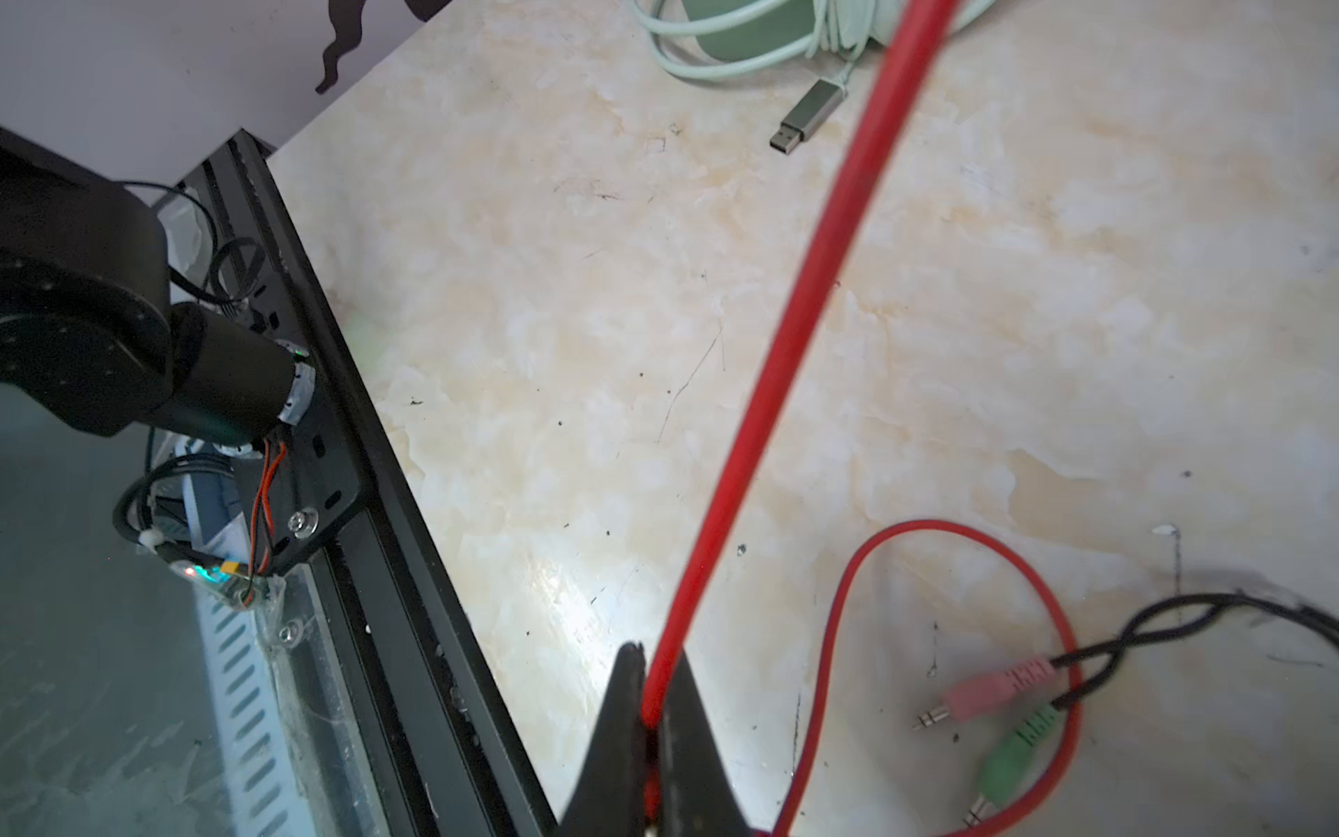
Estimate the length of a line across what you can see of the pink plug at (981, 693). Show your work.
Physical span ~ 4.7 cm
Edge pixels: (918, 717), (1053, 667)
Span in the image = sqrt((1053 - 918)**2 + (717 - 667)**2) = 144 px
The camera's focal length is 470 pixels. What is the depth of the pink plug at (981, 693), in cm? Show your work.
Depth = focal length * physical span / span in the image = 470 * 4.7 / 144 = 15.3 cm
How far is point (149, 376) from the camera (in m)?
0.196
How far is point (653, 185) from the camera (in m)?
0.280
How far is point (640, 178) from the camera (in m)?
0.284
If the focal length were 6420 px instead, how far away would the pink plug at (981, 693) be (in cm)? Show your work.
Depth = focal length * physical span / span in the image = 6420 * 4.7 / 144 = 209.5 cm
